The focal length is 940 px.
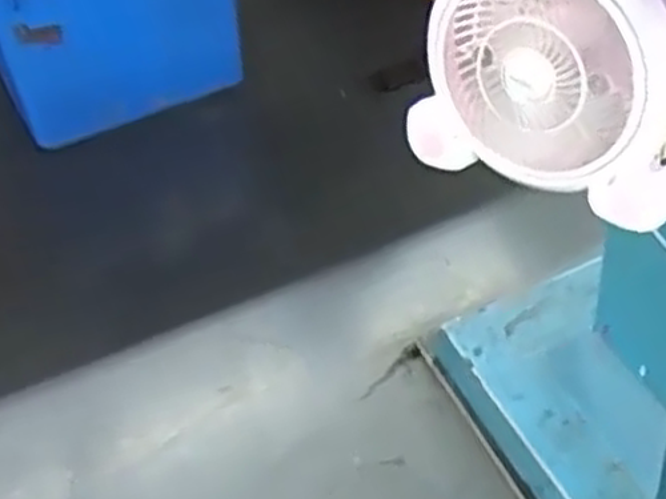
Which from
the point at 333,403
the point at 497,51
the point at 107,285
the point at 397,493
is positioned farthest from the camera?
the point at 107,285

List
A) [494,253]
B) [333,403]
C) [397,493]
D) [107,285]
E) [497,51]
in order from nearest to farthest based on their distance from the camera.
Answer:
[497,51] → [397,493] → [333,403] → [494,253] → [107,285]

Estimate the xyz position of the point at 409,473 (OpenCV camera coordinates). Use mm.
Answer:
(110, 314, 1352)

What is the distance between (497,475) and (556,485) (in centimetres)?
9.6

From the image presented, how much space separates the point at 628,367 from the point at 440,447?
1.000ft

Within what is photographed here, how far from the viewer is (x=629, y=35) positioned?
0.714 meters

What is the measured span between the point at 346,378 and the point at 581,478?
1.357 feet

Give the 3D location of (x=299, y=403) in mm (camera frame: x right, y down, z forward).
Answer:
(-51, 239, 1495)

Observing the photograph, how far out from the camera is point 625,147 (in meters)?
0.754

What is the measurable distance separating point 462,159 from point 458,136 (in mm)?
27

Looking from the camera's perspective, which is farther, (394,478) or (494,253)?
(494,253)

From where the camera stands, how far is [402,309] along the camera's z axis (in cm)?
171.7

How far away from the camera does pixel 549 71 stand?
2.450 ft

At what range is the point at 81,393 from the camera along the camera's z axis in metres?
1.531

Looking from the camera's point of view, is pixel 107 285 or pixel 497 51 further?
pixel 107 285

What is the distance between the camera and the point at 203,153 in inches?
76.79

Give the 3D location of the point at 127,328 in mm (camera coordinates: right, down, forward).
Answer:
(-400, 151, 1883)

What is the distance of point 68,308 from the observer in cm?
193.3

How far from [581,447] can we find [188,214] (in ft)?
3.197

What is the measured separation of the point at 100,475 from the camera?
4.658ft

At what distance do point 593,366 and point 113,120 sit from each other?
1200 mm

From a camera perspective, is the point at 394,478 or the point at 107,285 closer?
the point at 394,478

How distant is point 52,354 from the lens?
6.256 ft
